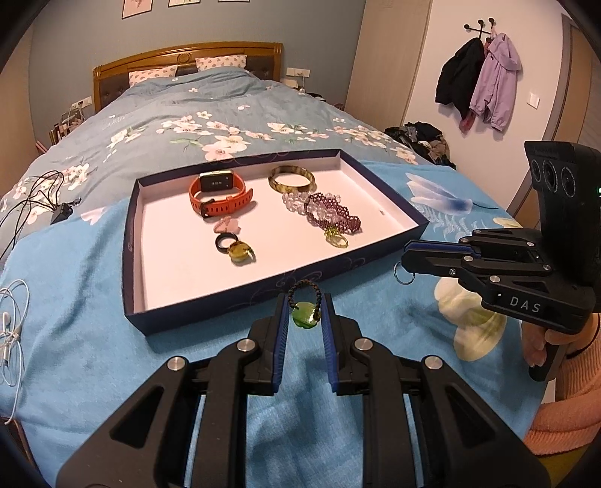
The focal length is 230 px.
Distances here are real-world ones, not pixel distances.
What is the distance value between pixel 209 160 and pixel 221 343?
0.40 meters

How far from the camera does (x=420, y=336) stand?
166mm

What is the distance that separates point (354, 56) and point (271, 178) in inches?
104.51

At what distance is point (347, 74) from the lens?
2.09 meters

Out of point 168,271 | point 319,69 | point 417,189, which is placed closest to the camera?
point 168,271

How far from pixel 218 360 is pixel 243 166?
0.852ft

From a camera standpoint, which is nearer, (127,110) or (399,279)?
(399,279)

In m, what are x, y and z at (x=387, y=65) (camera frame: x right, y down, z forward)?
(0.801, -1.693, 1.623)

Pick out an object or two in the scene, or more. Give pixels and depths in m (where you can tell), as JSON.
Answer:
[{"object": "blue blanket", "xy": [75, 338]}, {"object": "keyring", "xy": [404, 271]}, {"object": "olive-stone ring", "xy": [240, 251]}, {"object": "green pendant", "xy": [305, 317], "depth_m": 0.124}]

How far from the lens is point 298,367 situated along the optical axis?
140 millimetres

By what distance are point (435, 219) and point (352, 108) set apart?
8.205 feet

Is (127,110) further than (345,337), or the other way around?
(127,110)

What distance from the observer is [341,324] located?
0.313 feet

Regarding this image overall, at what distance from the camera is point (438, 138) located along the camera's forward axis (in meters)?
1.39

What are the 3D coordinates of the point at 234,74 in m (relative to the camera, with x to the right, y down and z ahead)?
(-0.529, -1.298, 1.389)

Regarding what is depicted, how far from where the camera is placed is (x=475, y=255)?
127mm

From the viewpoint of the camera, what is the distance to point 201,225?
0.723 ft

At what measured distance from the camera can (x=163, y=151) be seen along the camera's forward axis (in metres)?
0.42
